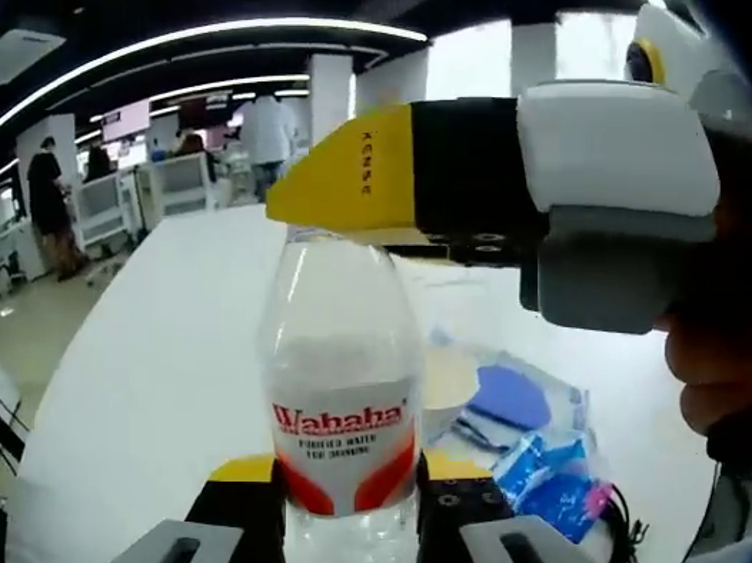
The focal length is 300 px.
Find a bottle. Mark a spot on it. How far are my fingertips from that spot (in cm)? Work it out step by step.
Where the fingertips would meet: pixel (332, 443), depth ≈ 12.4 cm
Bottle: pixel (339, 340), depth ≈ 7.4 cm
Forward = object depth − fingertip depth = 7.4 − 12.4 = -5.0 cm
Right of the fingertips ≈ 0.3 cm
Down from the fingertips ≈ -4.7 cm
Straight-line distance = √(forward² + right² + down²) = √((-5.0)² + 0.3² + (-4.7)²) = 6.9 cm
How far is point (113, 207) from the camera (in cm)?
181.3
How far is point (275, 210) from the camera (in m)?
0.077
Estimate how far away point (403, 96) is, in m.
3.675
